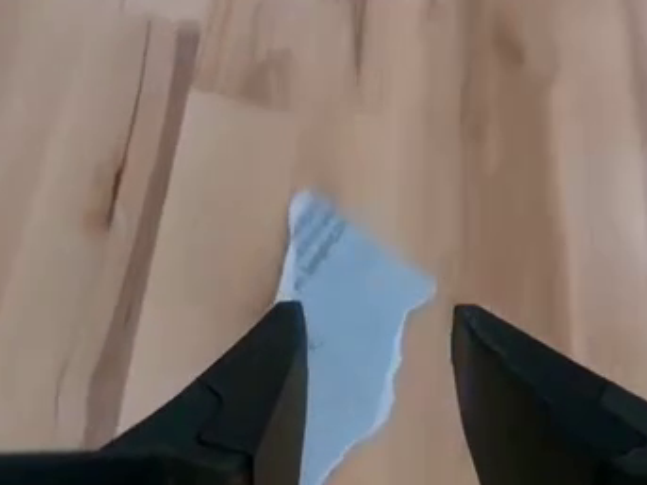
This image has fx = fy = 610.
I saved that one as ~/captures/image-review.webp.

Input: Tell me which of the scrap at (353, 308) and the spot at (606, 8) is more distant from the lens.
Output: Probably the spot at (606, 8).
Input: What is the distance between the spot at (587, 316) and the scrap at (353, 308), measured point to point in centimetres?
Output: About 10.6 cm apart.
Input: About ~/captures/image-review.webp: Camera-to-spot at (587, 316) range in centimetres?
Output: Around 26.1 cm.
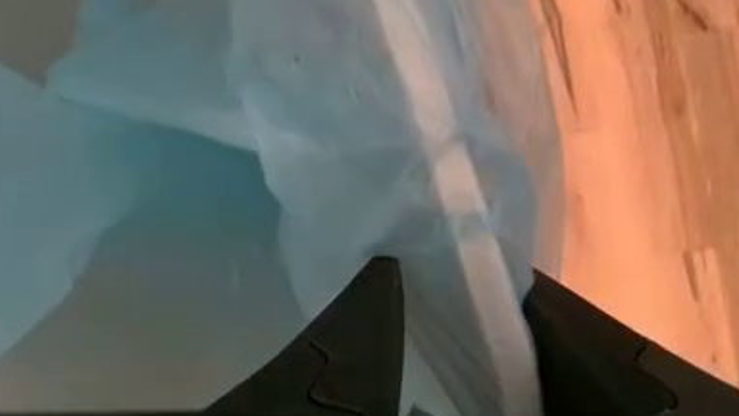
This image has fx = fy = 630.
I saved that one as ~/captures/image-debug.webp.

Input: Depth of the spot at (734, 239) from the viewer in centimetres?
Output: It's 33.7 cm away.
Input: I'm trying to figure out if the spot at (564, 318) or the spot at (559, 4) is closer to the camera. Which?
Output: The spot at (564, 318) is nearer the lens.
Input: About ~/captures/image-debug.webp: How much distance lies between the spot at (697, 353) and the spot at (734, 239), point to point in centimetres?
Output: 6.7 cm
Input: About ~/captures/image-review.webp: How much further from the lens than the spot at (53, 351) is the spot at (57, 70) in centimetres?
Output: Close to 3.2 cm.
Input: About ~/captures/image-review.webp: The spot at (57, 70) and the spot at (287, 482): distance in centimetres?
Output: The distance is about 19.9 cm.
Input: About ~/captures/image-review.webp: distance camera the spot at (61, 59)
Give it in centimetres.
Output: I'd say 23.2 cm.
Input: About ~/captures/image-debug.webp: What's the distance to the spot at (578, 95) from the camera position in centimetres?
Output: Around 35.6 cm.
